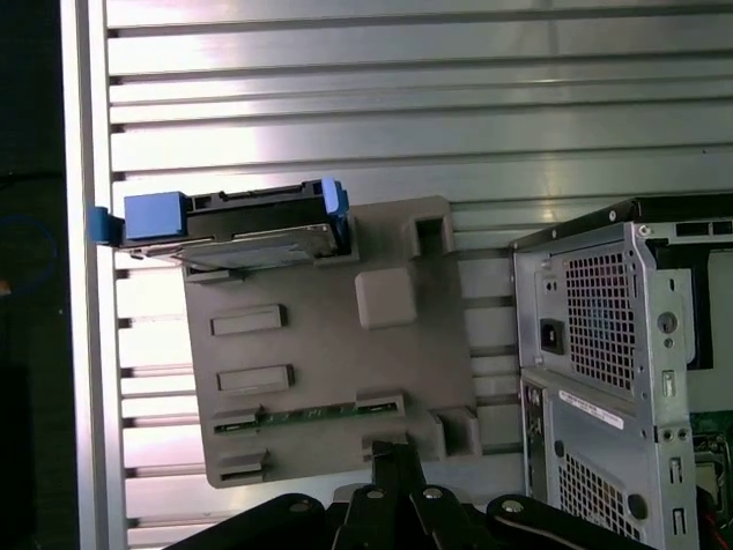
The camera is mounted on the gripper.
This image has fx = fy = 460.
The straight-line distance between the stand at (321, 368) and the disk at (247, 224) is 17.3 cm.
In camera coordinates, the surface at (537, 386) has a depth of 32.2 cm.
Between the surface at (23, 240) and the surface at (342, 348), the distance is 122.3 cm.
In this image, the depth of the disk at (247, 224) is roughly 21.6 cm.
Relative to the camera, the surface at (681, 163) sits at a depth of 38.1 cm.
